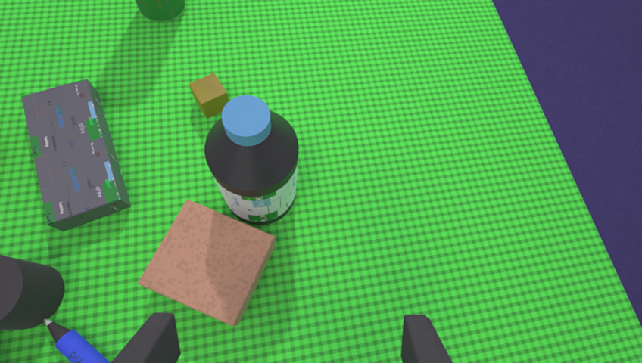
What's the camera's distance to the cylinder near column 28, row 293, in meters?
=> Approximately 0.261m.
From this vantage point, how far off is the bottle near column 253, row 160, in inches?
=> I'd say 9.3in.
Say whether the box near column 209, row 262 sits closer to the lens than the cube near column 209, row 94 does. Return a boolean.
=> true
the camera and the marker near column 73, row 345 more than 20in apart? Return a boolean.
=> false
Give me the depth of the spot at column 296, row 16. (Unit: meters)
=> 0.442m or so.
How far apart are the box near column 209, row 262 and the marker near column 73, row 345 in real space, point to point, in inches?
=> It's about 4.7in.
